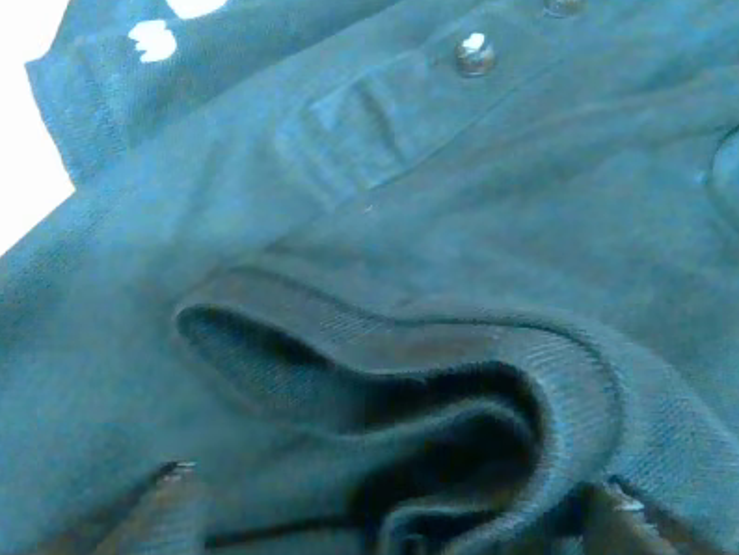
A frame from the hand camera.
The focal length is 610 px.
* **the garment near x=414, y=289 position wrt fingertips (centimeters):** 1 to the right, 1 up, 6 forward
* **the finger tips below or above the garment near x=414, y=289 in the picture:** below
